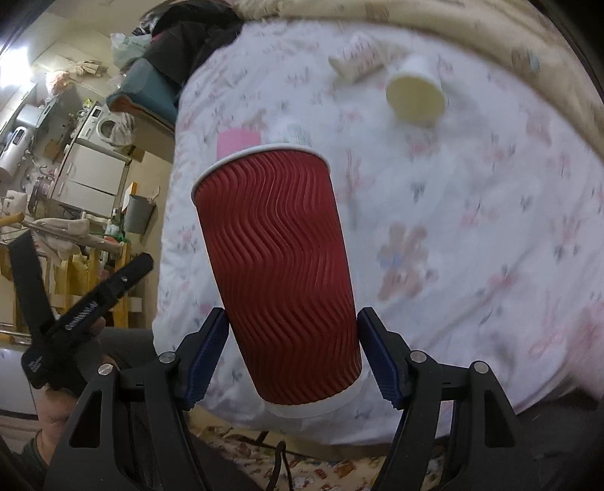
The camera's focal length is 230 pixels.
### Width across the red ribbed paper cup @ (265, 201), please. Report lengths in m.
Probably around 0.060 metres.

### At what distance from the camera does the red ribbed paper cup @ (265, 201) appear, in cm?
It's 9.1 centimetres away.

